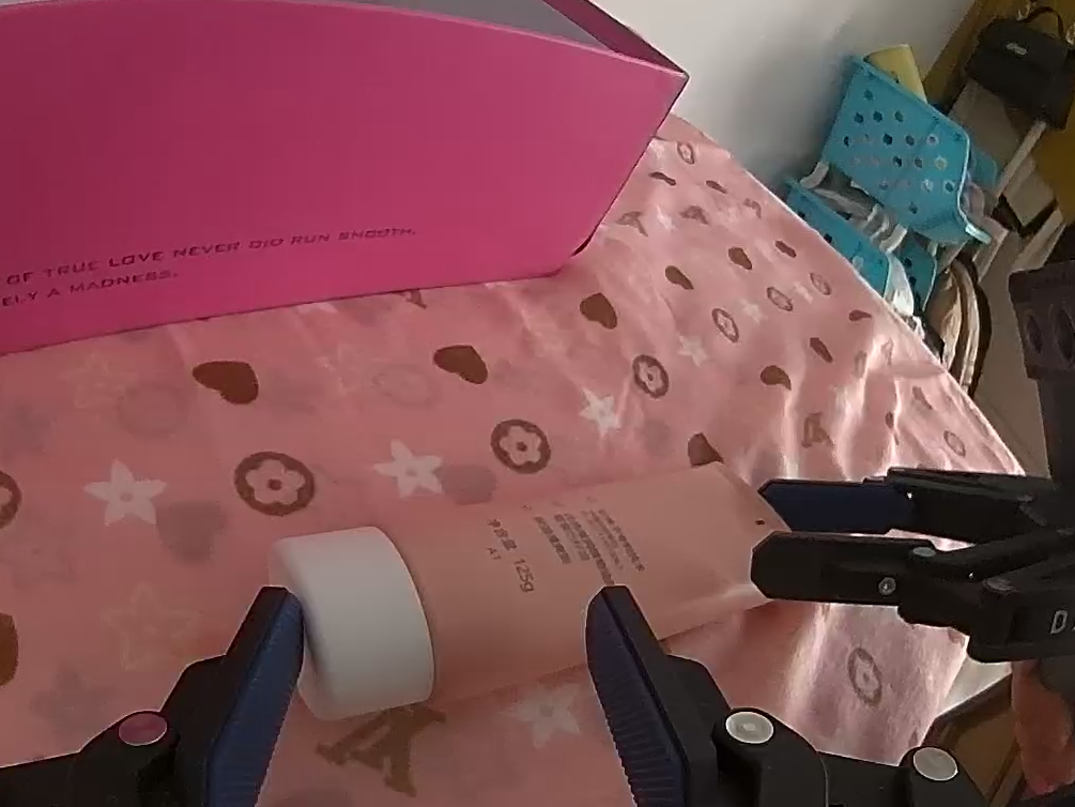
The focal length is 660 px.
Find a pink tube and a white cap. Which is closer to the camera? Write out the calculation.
Pink tube: at (559, 565), depth: about 14.7 cm
White cap: at (362, 630), depth: about 11.9 cm
Comparison: 11.9 < 14.7
Closer to the camera: white cap
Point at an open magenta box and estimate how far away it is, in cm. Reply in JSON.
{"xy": [188, 183], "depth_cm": 15.7}
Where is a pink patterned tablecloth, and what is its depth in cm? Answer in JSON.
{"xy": [15, 493], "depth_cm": 14.2}
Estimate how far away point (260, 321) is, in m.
0.207
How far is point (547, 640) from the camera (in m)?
0.139
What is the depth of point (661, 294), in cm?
29.6
